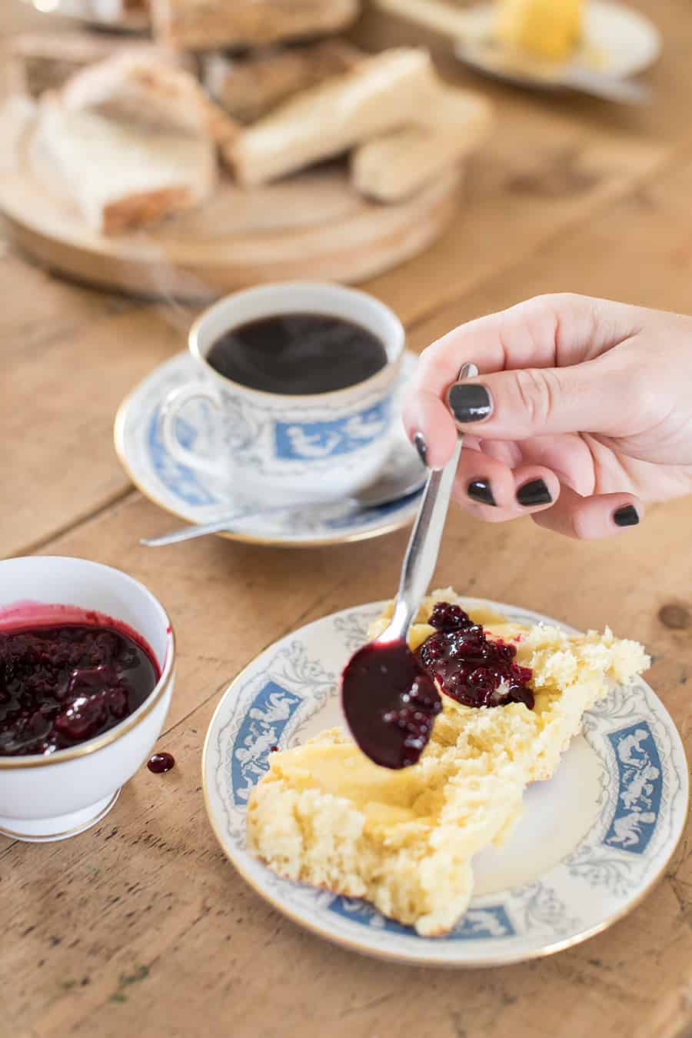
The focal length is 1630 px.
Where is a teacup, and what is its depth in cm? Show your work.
Position in the image: (287, 420)
Endpoints: (198, 470), (397, 321)
Apparent size = √((397 − 198)² + (470 − 321)²) = 249 px
True size ≈ 10.0 cm
Depth = focal length × true size / apparent size = 1630 × 10.0 / 249 = 65.5 cm
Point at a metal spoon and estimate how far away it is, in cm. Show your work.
Position in the image: (388, 657)
Endpoints: (376, 763), (466, 364)
Apparent size = √((466 − 376)² + (763 − 364)²) = 409 px
True size ≈ 13.2 cm
Depth = focal length × true size / apparent size = 1630 × 13.2 / 409 = 52.6 cm
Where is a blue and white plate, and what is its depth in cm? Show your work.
Position in the image: (219, 494)
Endpoints: (115, 432), (404, 525)
Apparent size = √((404 − 115)² + (525 − 432)²) = 304 px
True size ≈ 12.3 cm
Depth = focal length × true size / apparent size = 1630 × 12.3 / 304 = 66.0 cm
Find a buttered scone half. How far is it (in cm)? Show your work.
Position in the image: (449, 776)
Endpoints: (303, 881), (611, 632)
Apparent size = √((611 − 303)² + (881 − 632)²) = 396 px
True size ≈ 12.6 cm
Depth = focal length × true size / apparent size = 1630 × 12.6 / 396 = 51.9 cm
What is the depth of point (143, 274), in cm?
82.0
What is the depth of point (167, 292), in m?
0.825
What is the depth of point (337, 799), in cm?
50.5
